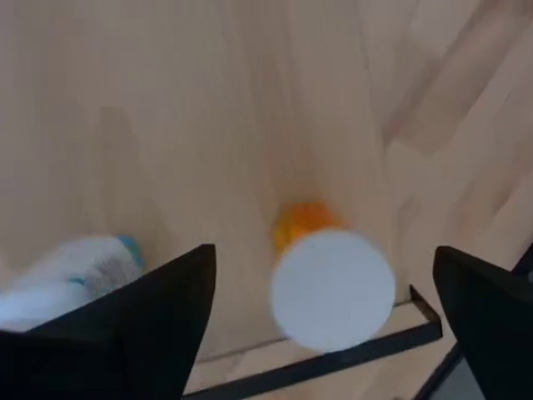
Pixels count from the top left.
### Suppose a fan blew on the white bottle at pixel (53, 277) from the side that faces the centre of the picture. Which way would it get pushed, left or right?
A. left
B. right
A.

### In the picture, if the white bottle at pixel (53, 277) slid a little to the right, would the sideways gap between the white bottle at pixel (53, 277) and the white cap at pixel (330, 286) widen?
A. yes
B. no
B.

